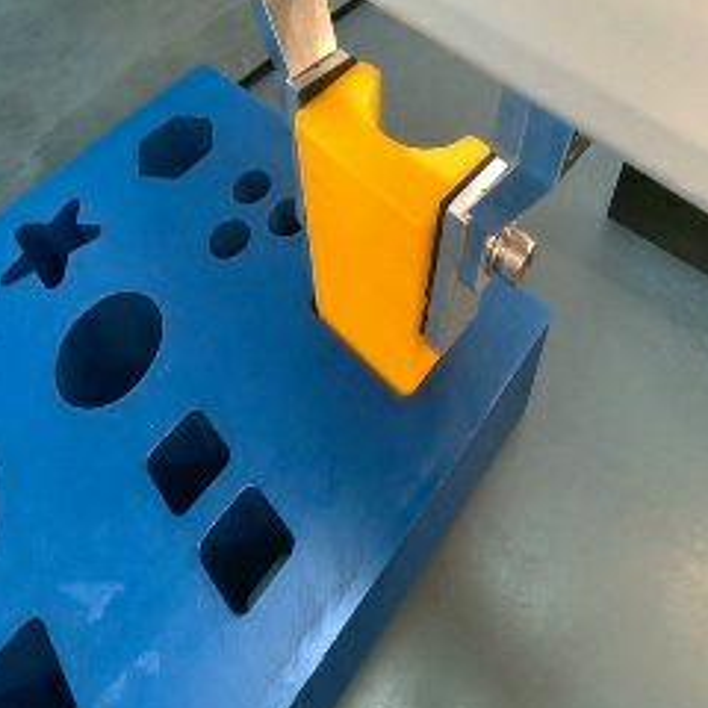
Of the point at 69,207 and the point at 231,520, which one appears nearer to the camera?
the point at 231,520

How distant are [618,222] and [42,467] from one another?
27.9cm

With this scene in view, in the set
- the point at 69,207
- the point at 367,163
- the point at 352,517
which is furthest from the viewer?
the point at 69,207

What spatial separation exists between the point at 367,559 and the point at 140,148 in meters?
0.203

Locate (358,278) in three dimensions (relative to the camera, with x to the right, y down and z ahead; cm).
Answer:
(0.1, -1.7, 13.9)

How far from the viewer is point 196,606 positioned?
0.134m

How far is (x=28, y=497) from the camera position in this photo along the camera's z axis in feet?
0.512

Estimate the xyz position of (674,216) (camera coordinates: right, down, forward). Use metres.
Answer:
(0.156, -0.050, 0.223)

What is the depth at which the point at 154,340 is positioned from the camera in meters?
0.213

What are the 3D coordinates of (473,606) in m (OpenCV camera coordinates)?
(0.044, 0.070, 0.171)

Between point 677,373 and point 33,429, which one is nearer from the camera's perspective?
point 33,429

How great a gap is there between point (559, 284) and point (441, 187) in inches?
5.76

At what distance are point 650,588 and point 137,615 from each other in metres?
0.175

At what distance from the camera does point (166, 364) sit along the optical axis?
175mm

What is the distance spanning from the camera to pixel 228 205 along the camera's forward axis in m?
0.213

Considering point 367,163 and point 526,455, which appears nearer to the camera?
point 367,163

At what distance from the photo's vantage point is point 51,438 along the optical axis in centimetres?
16.6

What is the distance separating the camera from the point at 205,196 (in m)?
0.218

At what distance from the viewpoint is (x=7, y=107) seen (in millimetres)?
273

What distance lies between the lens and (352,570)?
0.134 m

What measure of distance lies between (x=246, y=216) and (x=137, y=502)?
0.103 m

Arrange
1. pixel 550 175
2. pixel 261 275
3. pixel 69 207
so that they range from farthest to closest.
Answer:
1. pixel 69 207
2. pixel 261 275
3. pixel 550 175

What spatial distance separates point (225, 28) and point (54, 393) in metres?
0.251
